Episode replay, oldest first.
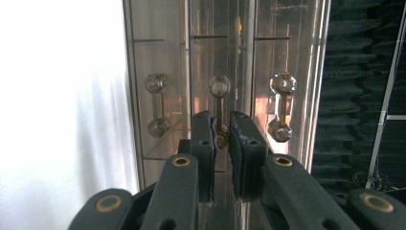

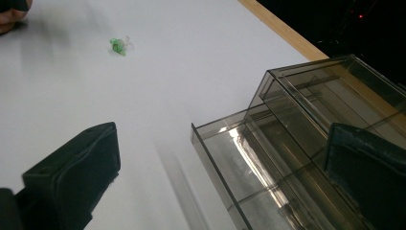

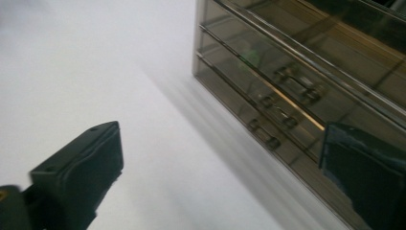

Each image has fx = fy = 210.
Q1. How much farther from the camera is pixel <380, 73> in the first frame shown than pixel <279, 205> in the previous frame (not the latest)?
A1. 151.4 cm.

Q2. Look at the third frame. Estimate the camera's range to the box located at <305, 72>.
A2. 13.8 cm.

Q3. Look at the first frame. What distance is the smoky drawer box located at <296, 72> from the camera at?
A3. 10.9 cm.

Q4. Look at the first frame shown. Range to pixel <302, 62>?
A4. 10.8 cm.

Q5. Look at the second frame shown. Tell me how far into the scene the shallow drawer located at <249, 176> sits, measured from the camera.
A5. 23.3 cm.

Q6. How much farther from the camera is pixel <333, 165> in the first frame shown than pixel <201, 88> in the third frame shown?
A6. 174.2 cm.

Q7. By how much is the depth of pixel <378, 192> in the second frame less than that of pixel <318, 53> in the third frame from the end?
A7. 4.2 cm.

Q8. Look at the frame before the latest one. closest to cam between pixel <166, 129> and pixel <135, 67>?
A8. Pixel <166, 129>.

